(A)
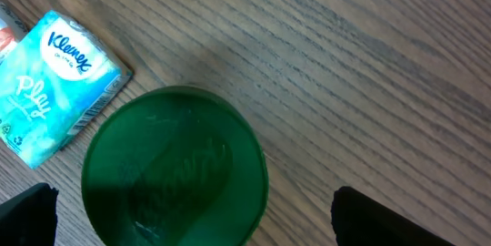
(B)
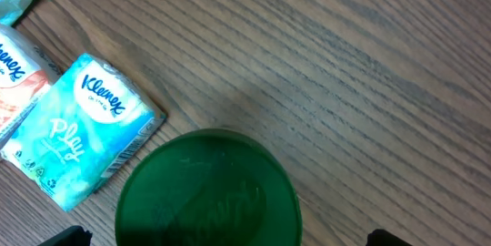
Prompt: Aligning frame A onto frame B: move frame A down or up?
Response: down

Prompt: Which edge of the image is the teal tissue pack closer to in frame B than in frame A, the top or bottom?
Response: bottom

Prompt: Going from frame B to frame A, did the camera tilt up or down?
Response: down

